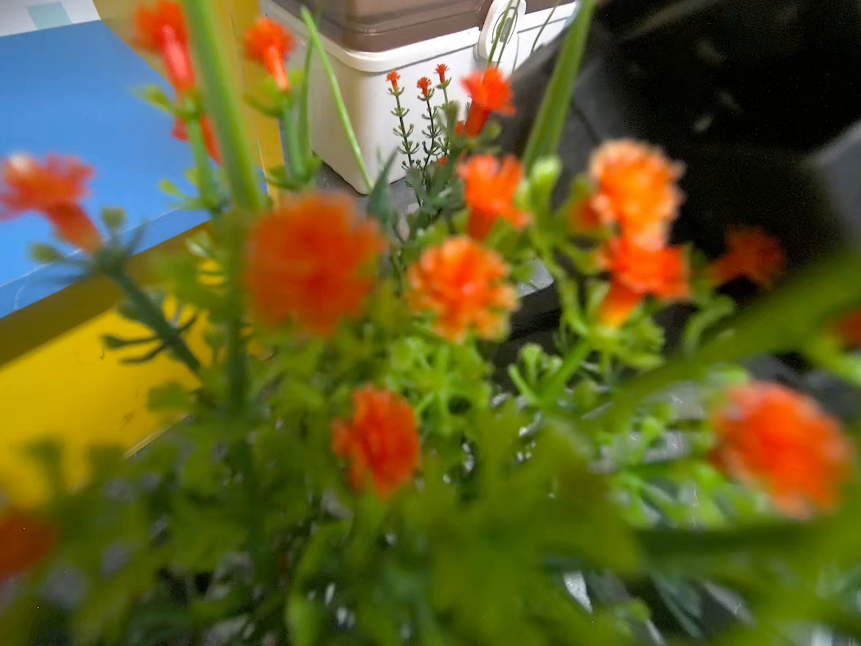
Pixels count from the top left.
Right now, the blue board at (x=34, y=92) is 265 mm from the gripper tips.
